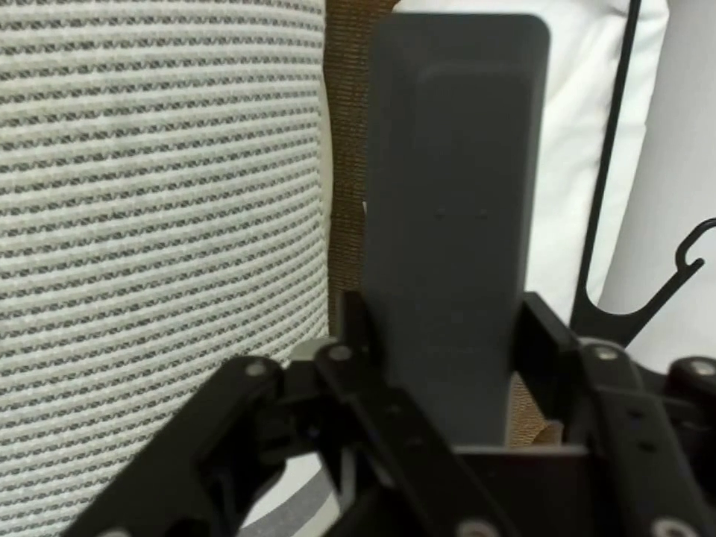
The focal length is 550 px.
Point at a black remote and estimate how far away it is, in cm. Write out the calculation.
Position in the image: (455, 186)
Opposite edges: (365, 219), (529, 233)
Size in pixels = sqrt((529 - 365)^2 + (233 - 219)^2) = 165 px
Physical size ≈ 4.3 cm
Distance = focal length * physical size / size in pixels = 550 * 4.3 / 165 = 14.3 cm
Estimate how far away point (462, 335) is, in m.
0.153
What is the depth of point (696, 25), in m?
0.451
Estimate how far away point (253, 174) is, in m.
0.229
